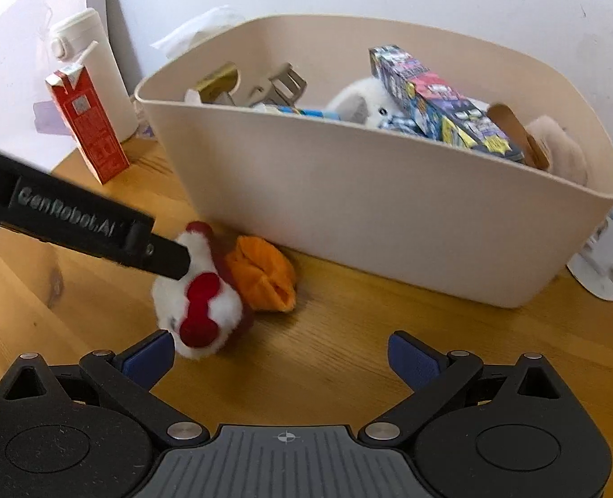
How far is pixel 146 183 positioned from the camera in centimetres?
24.2

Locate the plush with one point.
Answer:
(207, 299)

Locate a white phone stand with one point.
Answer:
(606, 264)

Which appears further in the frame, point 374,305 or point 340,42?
point 340,42

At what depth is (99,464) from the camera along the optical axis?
0.039 m

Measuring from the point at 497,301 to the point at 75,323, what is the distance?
0.254 metres

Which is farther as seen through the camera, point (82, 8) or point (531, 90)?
point (82, 8)

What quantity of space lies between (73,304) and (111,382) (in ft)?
0.536

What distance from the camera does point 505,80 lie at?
0.184 meters

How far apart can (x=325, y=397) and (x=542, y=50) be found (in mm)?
373

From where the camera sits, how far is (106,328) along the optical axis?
0.176 m

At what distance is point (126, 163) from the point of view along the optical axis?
256mm

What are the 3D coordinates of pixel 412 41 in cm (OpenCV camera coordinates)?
(7.9, -15.2, 20.2)

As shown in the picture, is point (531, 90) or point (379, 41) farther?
point (379, 41)

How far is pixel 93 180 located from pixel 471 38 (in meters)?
0.333

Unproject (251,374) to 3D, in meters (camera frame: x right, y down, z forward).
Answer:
(-0.028, 0.065, 0.162)

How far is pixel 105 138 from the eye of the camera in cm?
22.9

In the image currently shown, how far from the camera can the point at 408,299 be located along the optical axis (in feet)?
0.569

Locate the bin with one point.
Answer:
(378, 210)

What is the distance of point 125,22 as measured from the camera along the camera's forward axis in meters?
0.336
